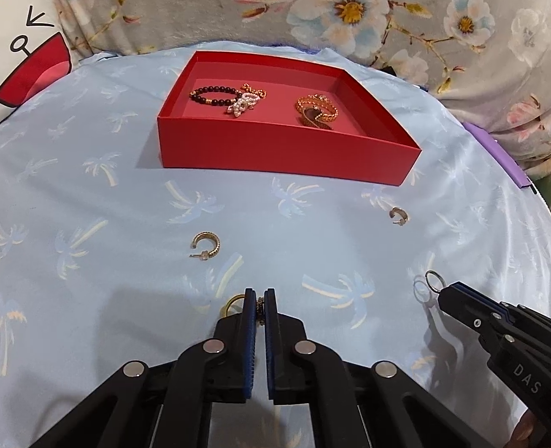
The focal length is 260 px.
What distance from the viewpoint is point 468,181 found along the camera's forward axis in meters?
0.321

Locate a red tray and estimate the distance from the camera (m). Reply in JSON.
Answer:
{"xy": [285, 157], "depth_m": 0.214}

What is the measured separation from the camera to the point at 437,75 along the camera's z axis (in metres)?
0.509

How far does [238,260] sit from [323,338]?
7.1cm

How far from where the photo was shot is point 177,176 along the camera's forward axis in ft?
0.664

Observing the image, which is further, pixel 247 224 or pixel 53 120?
pixel 53 120

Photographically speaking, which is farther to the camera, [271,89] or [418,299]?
[271,89]

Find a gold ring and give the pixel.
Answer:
(232,305)

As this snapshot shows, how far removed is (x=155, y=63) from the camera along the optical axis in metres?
0.351

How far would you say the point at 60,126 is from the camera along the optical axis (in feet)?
0.742

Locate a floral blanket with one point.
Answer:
[344, 5]

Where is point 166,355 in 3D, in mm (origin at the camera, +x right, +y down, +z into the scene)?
(-56, 68, 114)

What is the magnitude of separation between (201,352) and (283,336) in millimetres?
28

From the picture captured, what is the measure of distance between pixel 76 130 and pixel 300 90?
32.8cm

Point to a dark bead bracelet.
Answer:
[213, 96]

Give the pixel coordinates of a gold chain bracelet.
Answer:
(317, 110)

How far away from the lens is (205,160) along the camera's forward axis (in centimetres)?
20.6

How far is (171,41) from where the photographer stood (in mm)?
422

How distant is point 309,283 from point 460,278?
0.492ft

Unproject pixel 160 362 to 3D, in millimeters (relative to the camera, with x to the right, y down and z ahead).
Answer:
(-58, 72, 110)

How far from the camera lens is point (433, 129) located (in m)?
0.409

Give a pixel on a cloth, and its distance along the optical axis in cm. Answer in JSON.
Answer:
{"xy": [207, 245], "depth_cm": 16.4}

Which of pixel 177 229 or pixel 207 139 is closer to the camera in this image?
pixel 177 229
